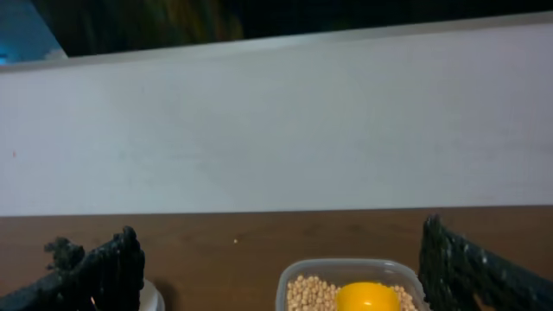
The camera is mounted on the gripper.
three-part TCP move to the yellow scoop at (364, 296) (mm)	100 right, 202 down, 145 forward
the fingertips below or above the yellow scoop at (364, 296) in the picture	above
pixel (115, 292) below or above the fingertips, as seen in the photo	below
